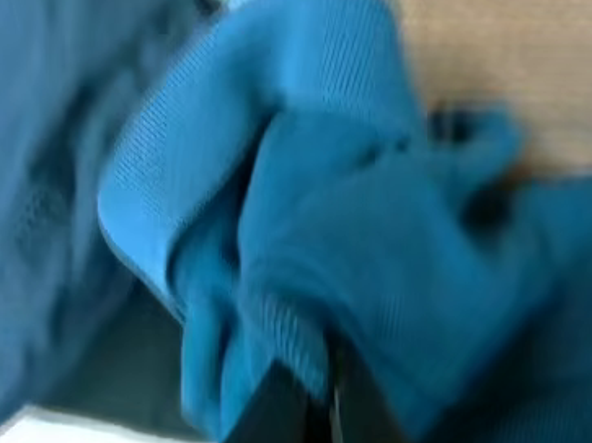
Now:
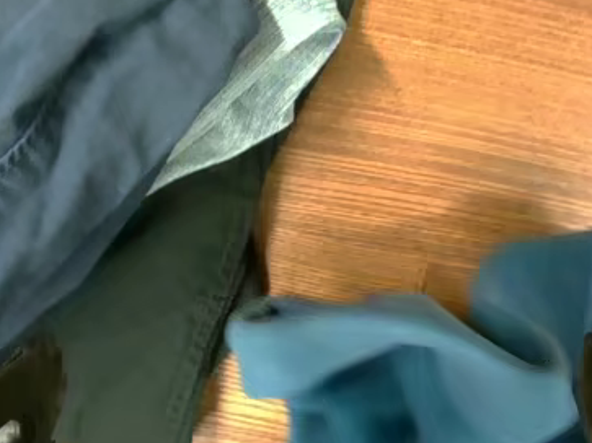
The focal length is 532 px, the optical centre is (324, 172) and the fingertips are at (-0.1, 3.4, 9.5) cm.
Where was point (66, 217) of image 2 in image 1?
[89, 248]
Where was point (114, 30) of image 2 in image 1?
[96, 80]
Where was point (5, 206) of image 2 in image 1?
[39, 248]
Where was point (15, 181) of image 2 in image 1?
[42, 229]
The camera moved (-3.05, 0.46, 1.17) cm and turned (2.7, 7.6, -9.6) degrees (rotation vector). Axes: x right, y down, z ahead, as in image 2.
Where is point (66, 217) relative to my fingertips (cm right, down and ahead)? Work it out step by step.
In image 1: (89, 248)
Lens distortion: small
Corrected for the turn = (89, 248) rotated by (-2.7, -7.6, 9.6) degrees = (-15, 230)
Disparity in x = -15 - 66 = -81 px
Pixels from centre = -15 - 324 = -339 px
Depth = (focal length × move right - pixels from centre × move ahead) / disparity = (532 × (-3.05) - (-339) × 1.17) / (-81) = (-1622.6 - (-396.63)) / (-81) = -1225.97 / (-81) = 15.1 cm
Right of the camera = (x - centre x) × depth / focal length = (66 - 324) × 15.1 / 532 = -7.3 cm
Down from the camera = (y - centre y) × depth / focal length = (217 - 172) × 15.1 / 532 = 1.3 cm
Offset = (right, down, depth) - fingertips = (-7.3, 1.3, 15.1) - (-0.1, 3.4, 9.5) = (-7.2, -2.1, 5.6) cm
Would closing now pinch that exact spot? no
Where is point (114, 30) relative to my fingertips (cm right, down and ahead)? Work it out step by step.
In image 1: (96, 80)
Lens distortion: small
Corrected for the turn = (96, 80) rotated by (-2.7, -7.6, 9.6) degrees = (28, 55)
Disparity in x = 28 - 114 = -86 px
Pixels from centre = 28 - 324 = -296 px
Depth = (focal length × move right - pixels from centre × move ahead) / disparity = (532 × (-3.05) - (-296) × 1.17) / (-86) = (-1622.6 - (-346.32)) / (-86) = -1276.28 / (-86) = 14.8 cm
Right of the camera = (x - centre x) × depth / focal length = (114 - 324) × 14.8 / 532 = -5.8 cm
Down from the camera = (y - centre y) × depth / focal length = (30 - 172) × 14.8 / 532 = -4.0 cm
Offset = (right, down, depth) - fingertips = (-5.8, -4.0, 14.8) - (-0.1, 3.4, 9.5) = (-5.7, -7.4, 5.3) cm
Would closing now pinch that exact spot? no
